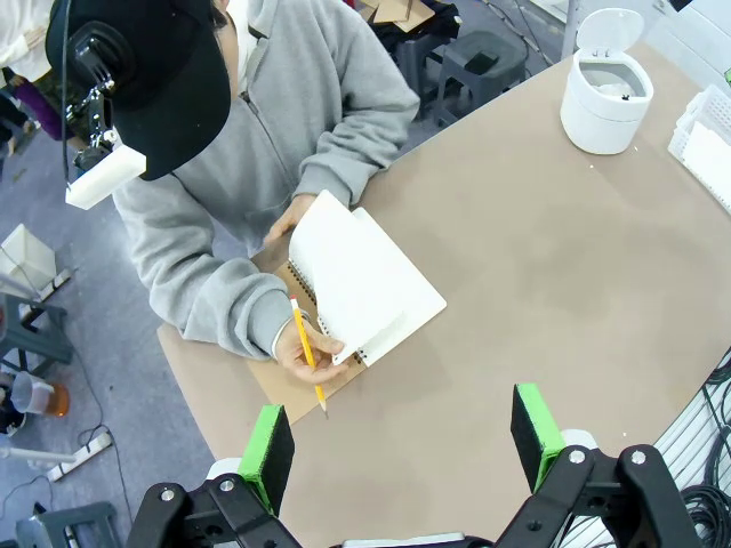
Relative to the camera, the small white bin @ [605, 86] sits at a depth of 563 mm.
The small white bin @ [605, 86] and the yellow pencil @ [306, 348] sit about 639 mm from each other.
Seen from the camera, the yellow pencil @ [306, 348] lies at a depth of 508 mm.
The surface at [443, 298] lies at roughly 570 mm from the camera.
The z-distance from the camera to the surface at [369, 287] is 586 mm.
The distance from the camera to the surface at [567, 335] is 521 mm.
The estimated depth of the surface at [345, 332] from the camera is 570 mm.
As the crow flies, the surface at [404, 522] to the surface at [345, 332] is 273 mm.
